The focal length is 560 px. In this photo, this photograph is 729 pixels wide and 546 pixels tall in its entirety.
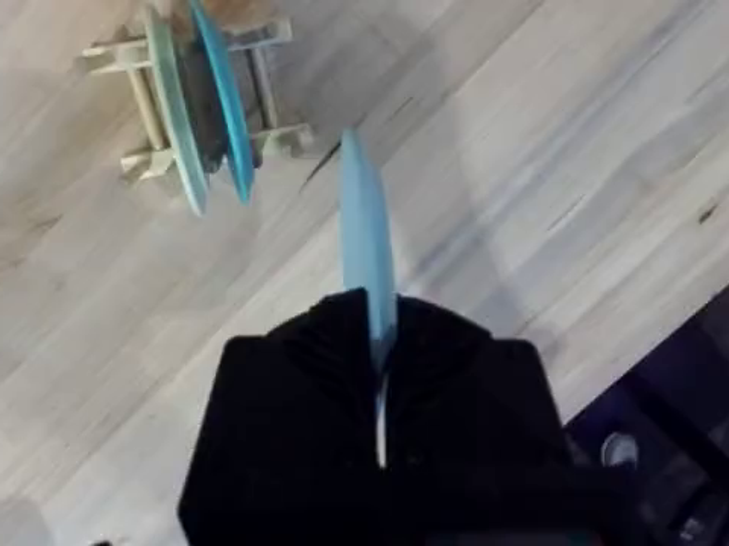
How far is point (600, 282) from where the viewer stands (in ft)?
1.557

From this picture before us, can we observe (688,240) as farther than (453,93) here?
Yes

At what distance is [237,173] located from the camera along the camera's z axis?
28.3cm

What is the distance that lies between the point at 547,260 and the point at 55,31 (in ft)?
1.264

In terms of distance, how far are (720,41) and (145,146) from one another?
0.426 meters

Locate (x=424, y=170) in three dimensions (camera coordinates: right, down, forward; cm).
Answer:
(4.5, -7.6, 41.1)

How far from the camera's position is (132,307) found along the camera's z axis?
41.6cm

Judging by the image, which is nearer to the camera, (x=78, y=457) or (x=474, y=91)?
(x=474, y=91)

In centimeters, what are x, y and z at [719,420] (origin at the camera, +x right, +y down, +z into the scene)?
(115.0, 48.1, 178.5)

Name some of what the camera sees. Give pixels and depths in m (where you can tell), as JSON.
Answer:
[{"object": "rack", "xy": [193, 105]}, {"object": "table", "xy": [63, 334], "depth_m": 0.416}, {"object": "blue plate", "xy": [366, 249]}]

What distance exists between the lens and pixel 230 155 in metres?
0.291

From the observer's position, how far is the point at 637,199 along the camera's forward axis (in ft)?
1.473

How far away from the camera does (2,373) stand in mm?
420

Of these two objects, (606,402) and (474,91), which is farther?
(606,402)

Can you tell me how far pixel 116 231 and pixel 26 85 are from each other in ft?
0.345

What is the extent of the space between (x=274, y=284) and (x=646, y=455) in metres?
1.781

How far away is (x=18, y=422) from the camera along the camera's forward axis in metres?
0.438

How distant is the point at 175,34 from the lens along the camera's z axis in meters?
0.350
